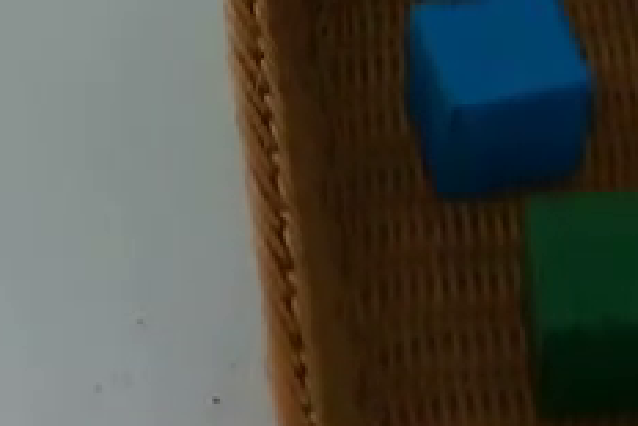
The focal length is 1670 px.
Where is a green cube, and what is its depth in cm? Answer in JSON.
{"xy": [614, 287], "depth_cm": 49.2}
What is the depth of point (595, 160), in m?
0.591
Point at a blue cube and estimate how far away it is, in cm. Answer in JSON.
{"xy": [499, 86], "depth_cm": 54.3}
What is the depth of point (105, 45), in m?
0.636
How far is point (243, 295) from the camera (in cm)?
56.3
